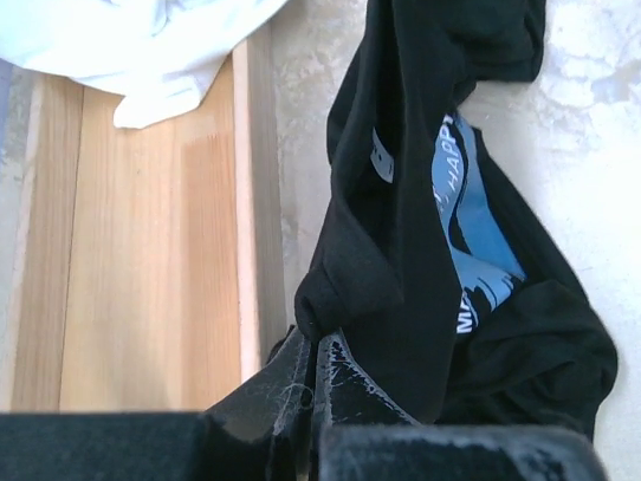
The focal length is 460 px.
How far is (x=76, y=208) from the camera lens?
0.475 metres

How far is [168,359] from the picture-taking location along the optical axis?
396mm

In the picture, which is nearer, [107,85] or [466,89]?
[466,89]

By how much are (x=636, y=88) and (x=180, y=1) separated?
0.388 m

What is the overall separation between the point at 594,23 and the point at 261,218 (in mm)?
311

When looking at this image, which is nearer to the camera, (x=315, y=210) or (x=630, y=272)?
(x=630, y=272)

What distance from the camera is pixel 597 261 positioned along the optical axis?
31.5 cm

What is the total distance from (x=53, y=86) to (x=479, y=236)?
1.450 feet

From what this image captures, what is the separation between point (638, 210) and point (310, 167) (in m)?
0.257

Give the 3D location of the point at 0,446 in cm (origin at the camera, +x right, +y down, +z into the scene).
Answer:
(-2.3, 1.5, 3.3)

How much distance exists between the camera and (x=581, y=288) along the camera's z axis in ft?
1.020

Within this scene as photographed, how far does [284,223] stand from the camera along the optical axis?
403 mm

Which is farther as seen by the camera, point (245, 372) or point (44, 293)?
point (44, 293)

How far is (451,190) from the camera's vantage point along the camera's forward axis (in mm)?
284

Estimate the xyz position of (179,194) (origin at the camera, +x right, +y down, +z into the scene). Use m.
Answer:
(-0.132, -0.043, 0.440)

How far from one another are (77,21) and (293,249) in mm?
324

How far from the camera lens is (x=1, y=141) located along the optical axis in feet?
1.803

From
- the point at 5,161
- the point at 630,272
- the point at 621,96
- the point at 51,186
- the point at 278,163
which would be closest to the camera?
the point at 630,272

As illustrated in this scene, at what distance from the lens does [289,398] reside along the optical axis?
86mm

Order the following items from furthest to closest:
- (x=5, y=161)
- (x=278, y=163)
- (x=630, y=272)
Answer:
1. (x=5, y=161)
2. (x=278, y=163)
3. (x=630, y=272)

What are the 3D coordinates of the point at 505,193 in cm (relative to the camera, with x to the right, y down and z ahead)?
(14.0, -3.6, 34.1)

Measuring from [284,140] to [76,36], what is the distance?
24.0cm

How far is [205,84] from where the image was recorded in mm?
453
